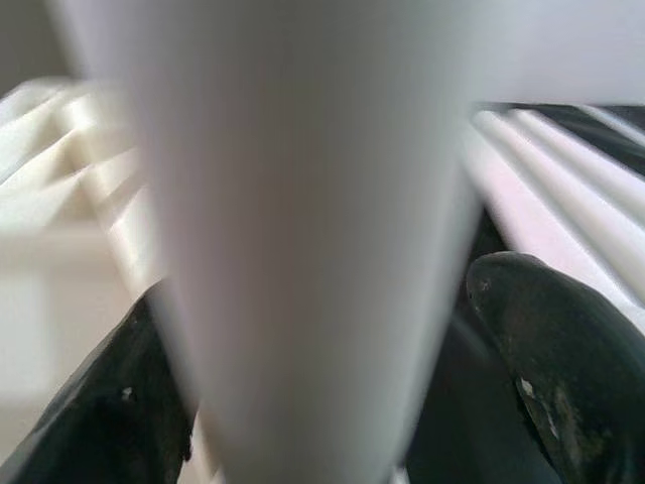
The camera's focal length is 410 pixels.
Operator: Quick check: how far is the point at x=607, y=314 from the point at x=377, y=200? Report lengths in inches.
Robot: 1.7
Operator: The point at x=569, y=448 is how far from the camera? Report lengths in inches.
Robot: 2.5
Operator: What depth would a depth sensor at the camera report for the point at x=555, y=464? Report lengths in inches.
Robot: 2.7
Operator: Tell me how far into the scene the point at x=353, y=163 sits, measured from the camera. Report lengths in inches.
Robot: 1.9
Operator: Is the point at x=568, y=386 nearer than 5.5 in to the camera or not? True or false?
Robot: True.
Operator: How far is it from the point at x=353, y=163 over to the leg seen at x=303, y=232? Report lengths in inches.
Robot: 0.4
